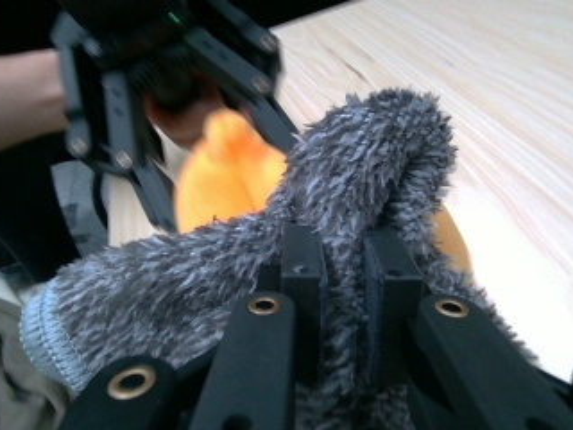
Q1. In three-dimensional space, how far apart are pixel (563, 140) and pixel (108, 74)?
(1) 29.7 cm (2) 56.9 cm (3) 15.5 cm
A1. (1) 29.7 cm

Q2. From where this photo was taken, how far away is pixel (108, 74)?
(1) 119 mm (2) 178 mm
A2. (2) 178 mm

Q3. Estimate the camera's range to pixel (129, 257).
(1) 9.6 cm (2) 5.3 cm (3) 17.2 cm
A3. (1) 9.6 cm

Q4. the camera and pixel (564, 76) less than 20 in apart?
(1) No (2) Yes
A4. (2) Yes

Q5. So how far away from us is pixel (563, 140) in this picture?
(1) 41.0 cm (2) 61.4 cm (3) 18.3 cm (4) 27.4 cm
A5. (4) 27.4 cm

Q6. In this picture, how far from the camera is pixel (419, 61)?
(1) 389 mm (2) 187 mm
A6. (1) 389 mm

